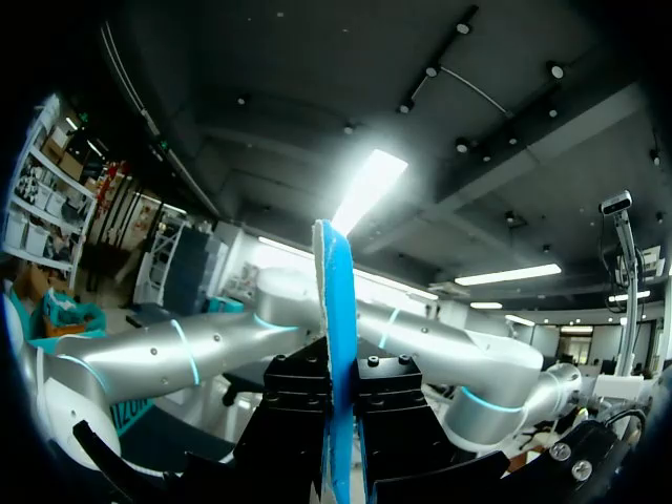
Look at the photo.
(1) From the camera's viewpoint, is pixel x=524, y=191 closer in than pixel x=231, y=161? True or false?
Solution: True
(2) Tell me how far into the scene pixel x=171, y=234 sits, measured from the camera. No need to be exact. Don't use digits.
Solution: Three hundred fifty-seven centimetres
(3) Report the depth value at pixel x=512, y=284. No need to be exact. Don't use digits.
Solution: Three hundred ninety-four centimetres
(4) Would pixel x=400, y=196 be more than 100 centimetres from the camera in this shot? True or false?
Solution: True
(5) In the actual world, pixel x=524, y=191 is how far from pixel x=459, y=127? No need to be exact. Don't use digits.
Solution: One hundred thirty centimetres
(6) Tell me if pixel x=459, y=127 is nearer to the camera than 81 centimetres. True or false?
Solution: False
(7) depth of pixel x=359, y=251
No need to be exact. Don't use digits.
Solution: Five hundred nine centimetres
